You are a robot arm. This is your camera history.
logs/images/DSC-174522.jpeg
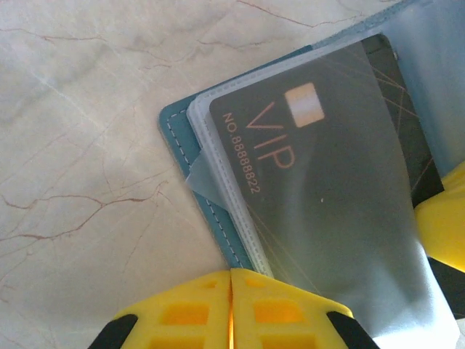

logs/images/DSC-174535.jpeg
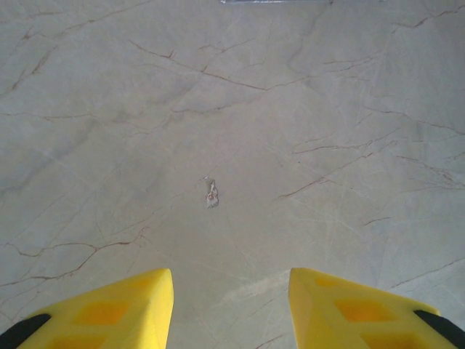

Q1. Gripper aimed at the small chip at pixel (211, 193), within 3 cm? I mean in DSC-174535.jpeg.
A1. yep

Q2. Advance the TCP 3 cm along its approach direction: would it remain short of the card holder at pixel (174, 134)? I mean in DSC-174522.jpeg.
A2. nope

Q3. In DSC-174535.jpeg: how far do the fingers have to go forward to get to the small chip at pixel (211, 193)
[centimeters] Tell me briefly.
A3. Something like 3.7 cm.

